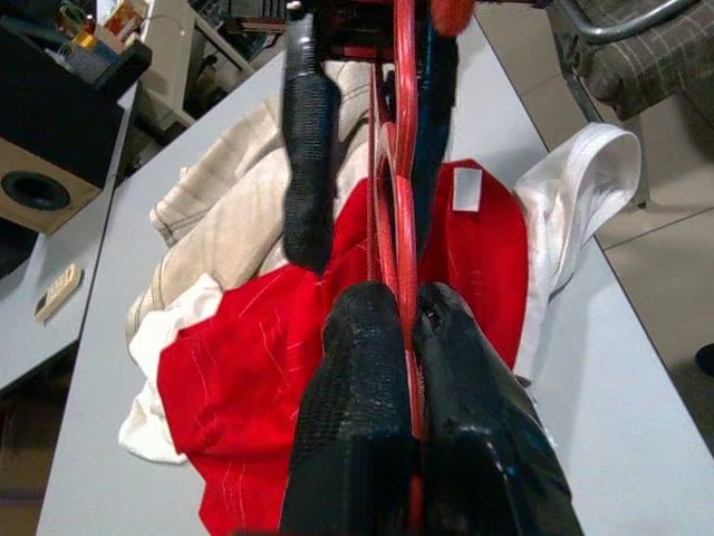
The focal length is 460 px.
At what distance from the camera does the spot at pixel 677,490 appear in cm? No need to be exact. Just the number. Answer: 22
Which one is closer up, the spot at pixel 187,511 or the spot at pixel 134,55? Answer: spot at pixel 187,511
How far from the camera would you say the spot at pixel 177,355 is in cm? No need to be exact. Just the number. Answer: 39
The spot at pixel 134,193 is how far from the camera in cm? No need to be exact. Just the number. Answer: 76
